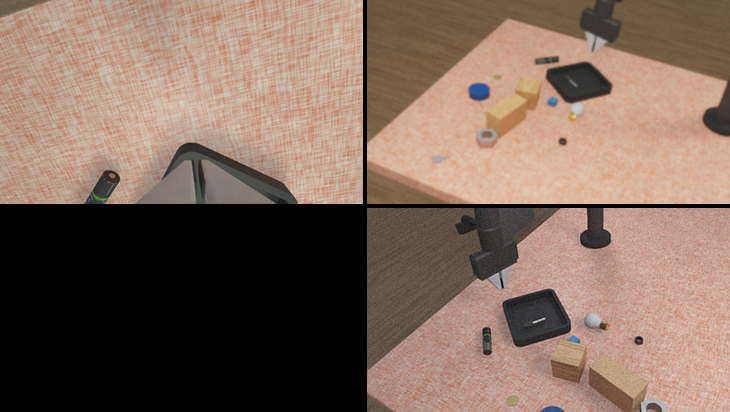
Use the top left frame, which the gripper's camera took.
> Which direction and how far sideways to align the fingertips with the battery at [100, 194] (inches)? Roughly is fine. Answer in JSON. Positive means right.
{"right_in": -4}
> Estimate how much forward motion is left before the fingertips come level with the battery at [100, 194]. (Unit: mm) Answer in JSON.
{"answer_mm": 40}
